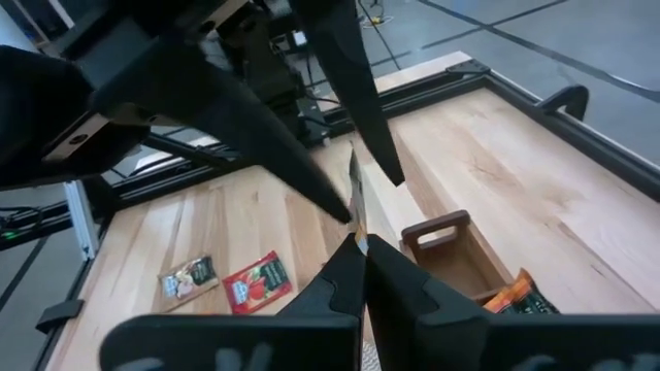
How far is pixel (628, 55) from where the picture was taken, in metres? 2.094 m
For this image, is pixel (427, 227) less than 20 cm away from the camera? no
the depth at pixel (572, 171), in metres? 0.414 m
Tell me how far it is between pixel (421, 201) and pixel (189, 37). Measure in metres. 0.386 m
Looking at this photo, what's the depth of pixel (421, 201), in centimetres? 44.4 cm
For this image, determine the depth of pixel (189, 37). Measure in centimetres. 9.8 cm
